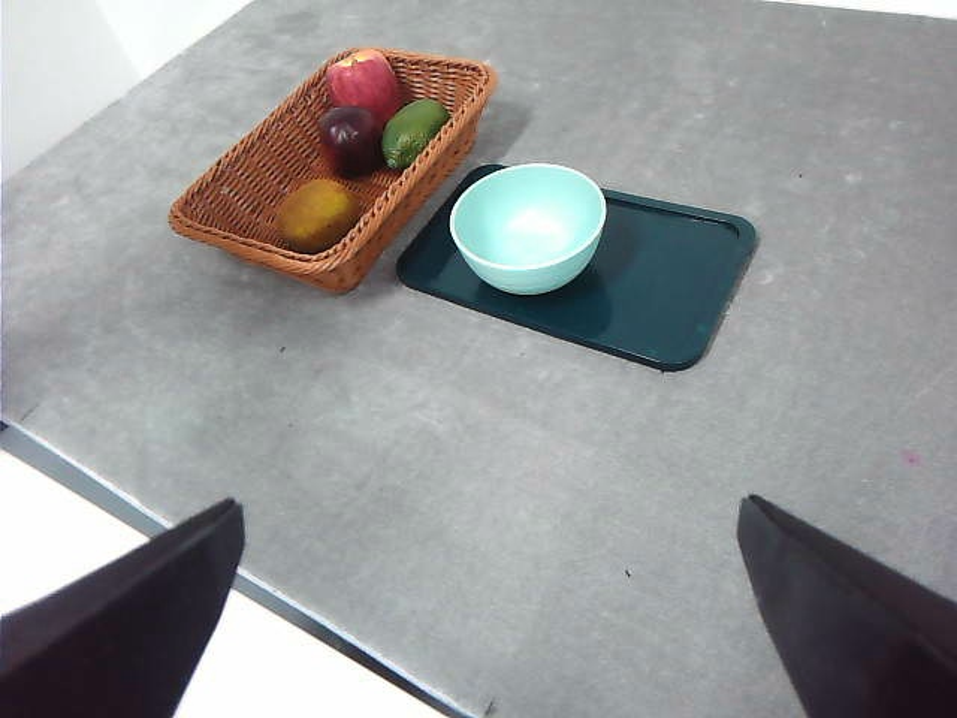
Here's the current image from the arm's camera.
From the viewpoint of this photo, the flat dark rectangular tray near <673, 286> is 52.4 cm away.
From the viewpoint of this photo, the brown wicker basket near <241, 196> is 63.2 cm away.
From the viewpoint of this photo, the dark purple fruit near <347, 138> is 62.1 cm away.
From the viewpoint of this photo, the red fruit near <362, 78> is 64.8 cm away.
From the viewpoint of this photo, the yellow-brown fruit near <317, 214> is 56.9 cm away.
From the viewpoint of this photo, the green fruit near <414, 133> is 61.5 cm away.
